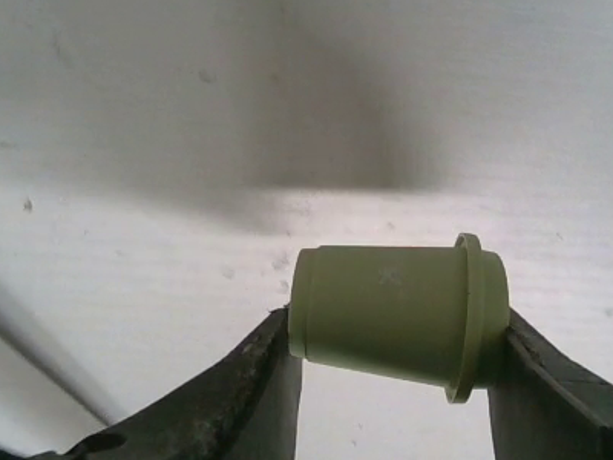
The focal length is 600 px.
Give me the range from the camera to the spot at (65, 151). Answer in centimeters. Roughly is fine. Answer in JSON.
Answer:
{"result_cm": 15}
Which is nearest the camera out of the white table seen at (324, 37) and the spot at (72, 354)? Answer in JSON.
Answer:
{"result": "white table seen at (324, 37)"}
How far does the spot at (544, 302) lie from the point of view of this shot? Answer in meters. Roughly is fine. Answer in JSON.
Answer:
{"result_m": 0.18}
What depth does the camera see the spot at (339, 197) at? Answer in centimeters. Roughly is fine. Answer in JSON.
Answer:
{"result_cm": 16}
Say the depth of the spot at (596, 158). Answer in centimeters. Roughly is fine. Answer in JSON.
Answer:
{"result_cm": 16}
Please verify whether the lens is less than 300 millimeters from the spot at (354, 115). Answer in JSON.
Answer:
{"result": true}
